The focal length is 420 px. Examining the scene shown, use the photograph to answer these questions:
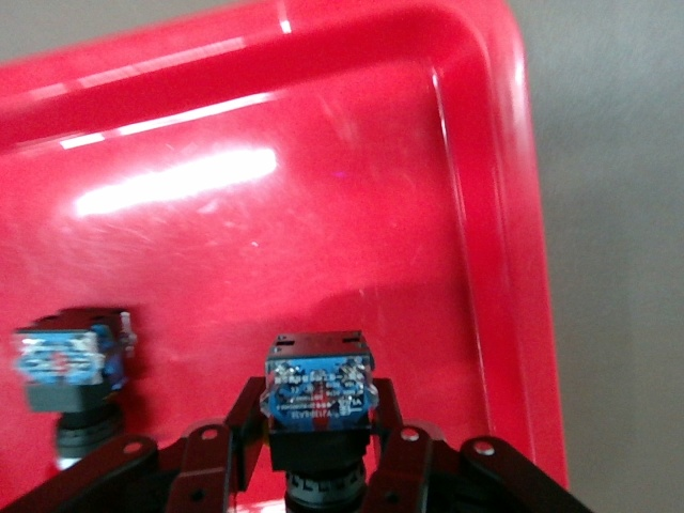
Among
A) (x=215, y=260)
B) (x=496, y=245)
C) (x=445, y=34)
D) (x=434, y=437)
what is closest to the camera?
(x=434, y=437)

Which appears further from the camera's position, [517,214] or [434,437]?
[517,214]

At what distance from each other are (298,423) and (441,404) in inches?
4.01

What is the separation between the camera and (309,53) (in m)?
0.152

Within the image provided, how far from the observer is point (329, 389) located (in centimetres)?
12.9

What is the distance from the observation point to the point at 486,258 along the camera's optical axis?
0.175 metres

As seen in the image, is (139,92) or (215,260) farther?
(215,260)

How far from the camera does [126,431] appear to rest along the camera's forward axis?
0.202 metres

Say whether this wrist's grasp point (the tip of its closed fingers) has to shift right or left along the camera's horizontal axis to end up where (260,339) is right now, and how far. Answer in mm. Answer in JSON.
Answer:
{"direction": "left", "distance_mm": 31}

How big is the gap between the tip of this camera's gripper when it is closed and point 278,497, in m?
0.090

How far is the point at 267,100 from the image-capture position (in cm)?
17.2

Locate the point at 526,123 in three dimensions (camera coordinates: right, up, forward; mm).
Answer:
(64, 48, 145)

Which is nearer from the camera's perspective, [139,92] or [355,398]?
[355,398]

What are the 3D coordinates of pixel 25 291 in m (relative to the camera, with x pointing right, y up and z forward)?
(-0.153, -0.014, 0.197)

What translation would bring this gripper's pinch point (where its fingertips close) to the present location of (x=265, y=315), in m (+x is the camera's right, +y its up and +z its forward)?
(-0.027, 0.036, 0.032)

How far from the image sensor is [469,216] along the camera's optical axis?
0.177m

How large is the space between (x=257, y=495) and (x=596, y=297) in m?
0.200

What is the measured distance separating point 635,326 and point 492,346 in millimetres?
72

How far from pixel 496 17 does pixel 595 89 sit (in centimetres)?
6.4

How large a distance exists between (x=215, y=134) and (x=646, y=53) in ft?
0.591

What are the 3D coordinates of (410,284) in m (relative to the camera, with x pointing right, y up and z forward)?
(0.030, -0.011, 0.191)

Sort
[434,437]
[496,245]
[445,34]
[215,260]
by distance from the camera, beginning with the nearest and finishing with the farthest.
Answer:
[434,437]
[445,34]
[496,245]
[215,260]

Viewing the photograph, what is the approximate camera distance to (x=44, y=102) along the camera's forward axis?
5.94 inches

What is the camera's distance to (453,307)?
19.3cm

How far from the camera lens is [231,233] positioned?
18.7cm

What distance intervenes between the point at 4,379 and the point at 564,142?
29.1 centimetres

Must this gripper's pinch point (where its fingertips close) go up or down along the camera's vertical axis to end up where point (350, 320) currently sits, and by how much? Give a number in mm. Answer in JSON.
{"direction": "up", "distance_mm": 34}
